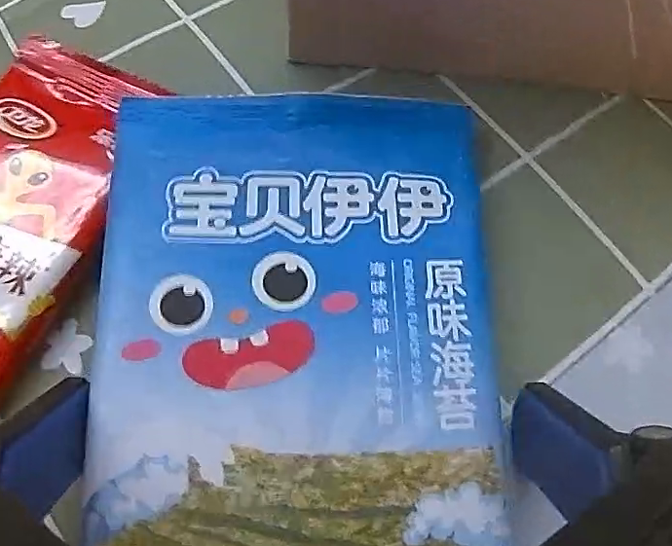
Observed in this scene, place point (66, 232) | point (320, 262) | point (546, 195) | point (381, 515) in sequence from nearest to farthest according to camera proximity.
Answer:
point (381, 515)
point (320, 262)
point (66, 232)
point (546, 195)

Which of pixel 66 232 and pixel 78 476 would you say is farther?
pixel 66 232

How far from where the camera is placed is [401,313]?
140 mm

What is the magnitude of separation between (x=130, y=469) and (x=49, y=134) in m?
0.100

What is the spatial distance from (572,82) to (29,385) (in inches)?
6.65

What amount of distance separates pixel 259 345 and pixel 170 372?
17 millimetres

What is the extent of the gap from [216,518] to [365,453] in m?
0.029

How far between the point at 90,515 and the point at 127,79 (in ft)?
0.405

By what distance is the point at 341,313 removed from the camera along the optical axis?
0.457 ft

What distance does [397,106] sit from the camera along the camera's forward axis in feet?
0.544

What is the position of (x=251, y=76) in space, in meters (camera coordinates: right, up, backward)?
(-0.024, 0.056, -0.202)

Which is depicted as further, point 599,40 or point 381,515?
point 599,40

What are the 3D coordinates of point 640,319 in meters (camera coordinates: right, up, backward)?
(0.078, -0.013, -0.174)

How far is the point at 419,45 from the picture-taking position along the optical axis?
0.193m

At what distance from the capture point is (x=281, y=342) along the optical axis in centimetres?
13.6

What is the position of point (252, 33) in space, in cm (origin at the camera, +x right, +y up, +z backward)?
(-2.5, 7.2, -20.9)

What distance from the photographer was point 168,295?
139mm

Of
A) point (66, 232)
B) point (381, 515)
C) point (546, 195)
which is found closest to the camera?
point (381, 515)

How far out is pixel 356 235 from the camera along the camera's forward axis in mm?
148

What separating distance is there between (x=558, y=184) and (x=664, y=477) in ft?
0.401

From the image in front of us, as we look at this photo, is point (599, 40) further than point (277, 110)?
Yes

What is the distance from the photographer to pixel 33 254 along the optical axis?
164mm

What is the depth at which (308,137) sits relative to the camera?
0.518ft
